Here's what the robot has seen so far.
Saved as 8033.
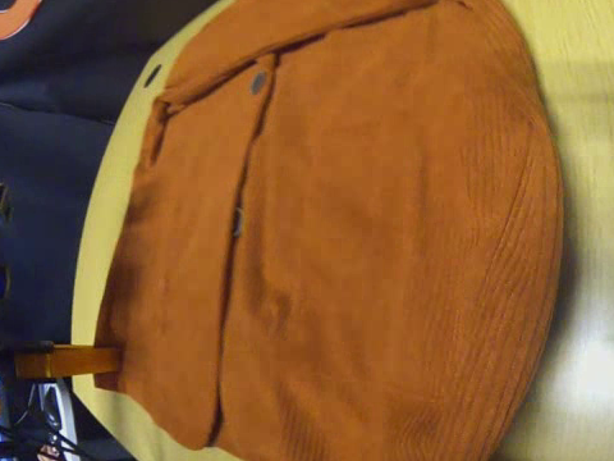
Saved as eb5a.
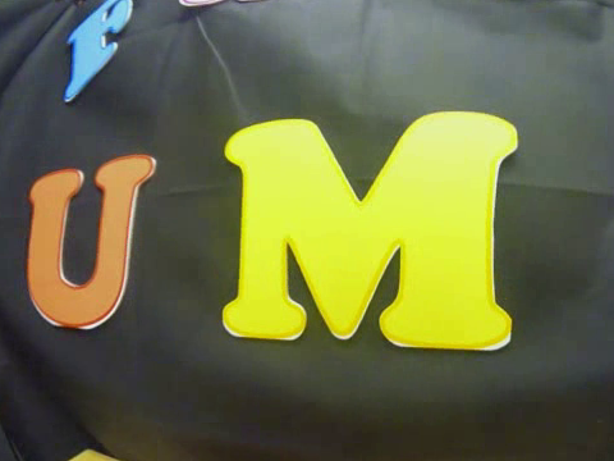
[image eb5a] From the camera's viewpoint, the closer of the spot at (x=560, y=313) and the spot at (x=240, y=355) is the spot at (x=560, y=313).
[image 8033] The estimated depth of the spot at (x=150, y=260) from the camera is 37 cm.
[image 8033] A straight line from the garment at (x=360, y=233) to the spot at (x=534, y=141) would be 9 cm long.
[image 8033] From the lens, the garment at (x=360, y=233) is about 18 cm away.
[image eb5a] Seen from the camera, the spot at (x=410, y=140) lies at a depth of 47 cm.
